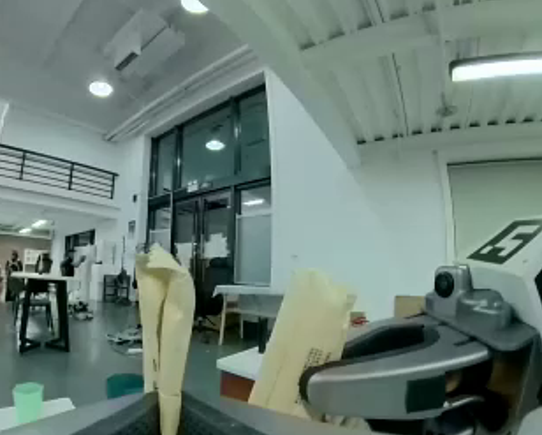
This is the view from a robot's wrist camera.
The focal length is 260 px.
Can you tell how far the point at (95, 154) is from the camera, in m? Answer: 6.017
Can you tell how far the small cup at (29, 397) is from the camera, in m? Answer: 0.326
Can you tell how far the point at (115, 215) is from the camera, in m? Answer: 6.186
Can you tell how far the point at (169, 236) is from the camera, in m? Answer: 5.975
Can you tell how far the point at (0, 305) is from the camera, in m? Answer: 3.189
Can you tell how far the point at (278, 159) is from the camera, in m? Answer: 4.563
